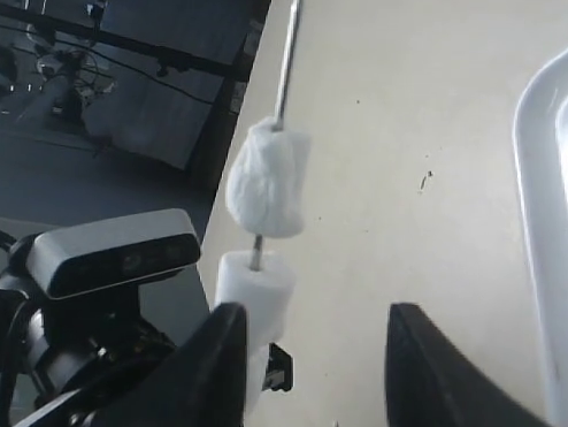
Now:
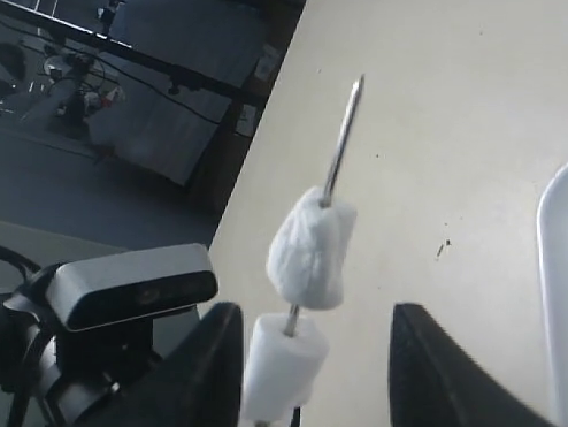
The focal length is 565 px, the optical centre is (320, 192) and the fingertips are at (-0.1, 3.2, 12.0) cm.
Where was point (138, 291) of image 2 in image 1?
[119, 257]
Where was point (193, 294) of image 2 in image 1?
[177, 258]
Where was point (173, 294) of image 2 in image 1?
[155, 258]
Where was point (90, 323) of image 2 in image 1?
[72, 291]
